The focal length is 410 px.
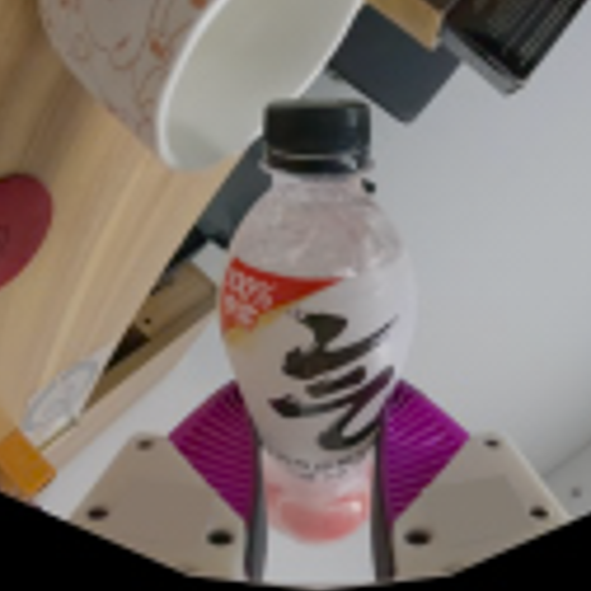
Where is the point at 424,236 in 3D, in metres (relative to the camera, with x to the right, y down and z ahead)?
(0.480, -0.209, 1.468)

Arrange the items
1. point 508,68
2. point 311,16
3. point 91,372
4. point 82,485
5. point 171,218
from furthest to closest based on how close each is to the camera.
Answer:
point 82,485, point 91,372, point 171,218, point 508,68, point 311,16

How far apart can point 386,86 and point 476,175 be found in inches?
19.69

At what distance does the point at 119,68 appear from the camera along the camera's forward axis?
80mm

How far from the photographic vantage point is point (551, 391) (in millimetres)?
1577

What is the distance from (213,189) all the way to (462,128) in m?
1.178

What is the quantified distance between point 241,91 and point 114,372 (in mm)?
851

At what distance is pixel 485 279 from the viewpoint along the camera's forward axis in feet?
4.806

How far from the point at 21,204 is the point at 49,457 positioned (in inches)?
30.28

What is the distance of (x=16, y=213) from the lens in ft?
0.588

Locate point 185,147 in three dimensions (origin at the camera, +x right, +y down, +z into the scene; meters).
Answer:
(-0.035, -0.045, 0.118)

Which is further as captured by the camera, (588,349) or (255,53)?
(588,349)

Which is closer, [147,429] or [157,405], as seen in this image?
[147,429]

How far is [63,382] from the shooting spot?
18.72 inches

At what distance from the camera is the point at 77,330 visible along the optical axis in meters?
0.402

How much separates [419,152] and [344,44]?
1.665 ft

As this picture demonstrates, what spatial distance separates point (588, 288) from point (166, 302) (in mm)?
1576

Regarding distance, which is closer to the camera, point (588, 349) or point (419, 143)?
point (419, 143)

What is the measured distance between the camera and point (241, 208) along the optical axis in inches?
40.37

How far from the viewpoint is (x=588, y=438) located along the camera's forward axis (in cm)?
163.7

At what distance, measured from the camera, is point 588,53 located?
1.032 metres

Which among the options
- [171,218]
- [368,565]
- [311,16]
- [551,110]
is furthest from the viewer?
[368,565]

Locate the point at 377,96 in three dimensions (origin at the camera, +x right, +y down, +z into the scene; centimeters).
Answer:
(24.2, -58.5, 109.7)
